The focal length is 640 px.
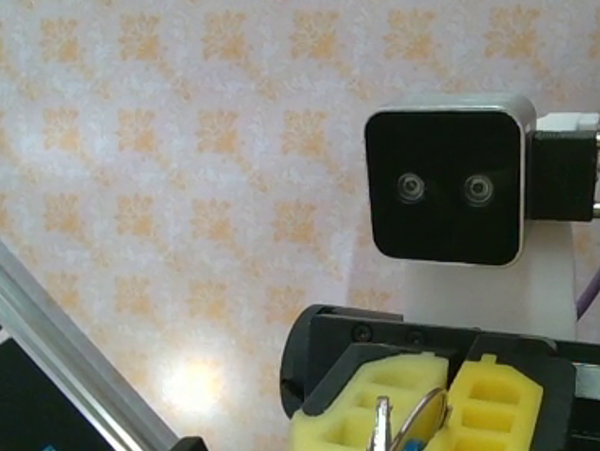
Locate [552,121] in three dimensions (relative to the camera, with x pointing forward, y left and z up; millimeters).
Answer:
(164, -67, 28)

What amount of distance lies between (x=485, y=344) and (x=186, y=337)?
634 mm

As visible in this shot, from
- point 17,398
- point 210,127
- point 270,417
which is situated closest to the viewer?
point 210,127

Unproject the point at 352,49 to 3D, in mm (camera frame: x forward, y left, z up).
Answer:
(632, -52, 170)

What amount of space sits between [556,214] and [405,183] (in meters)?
0.040

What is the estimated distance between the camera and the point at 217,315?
73.7 centimetres

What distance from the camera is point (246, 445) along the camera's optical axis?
76.0cm

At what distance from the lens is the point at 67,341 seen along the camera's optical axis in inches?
31.63

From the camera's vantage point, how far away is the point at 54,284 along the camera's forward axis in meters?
0.798

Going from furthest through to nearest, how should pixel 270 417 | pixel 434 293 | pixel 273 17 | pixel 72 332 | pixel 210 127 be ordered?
pixel 72 332 → pixel 270 417 → pixel 210 127 → pixel 273 17 → pixel 434 293

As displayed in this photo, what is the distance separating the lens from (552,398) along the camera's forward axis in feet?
0.415

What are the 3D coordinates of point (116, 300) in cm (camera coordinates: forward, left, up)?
(77.5, 21.3, -8.9)

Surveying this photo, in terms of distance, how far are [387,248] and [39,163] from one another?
0.677 m

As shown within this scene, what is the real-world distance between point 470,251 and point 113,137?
24.70 inches

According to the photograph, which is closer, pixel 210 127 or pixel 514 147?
pixel 514 147

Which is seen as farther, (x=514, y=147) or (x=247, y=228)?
(x=247, y=228)

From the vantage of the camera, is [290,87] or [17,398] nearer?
[290,87]

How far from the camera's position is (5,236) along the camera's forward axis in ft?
2.643

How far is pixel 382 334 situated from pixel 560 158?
0.067m

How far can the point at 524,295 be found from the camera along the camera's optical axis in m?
0.167

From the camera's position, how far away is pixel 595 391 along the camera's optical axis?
0.155 metres

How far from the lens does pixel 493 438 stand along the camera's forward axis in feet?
0.380

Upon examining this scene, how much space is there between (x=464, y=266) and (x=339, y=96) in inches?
19.48
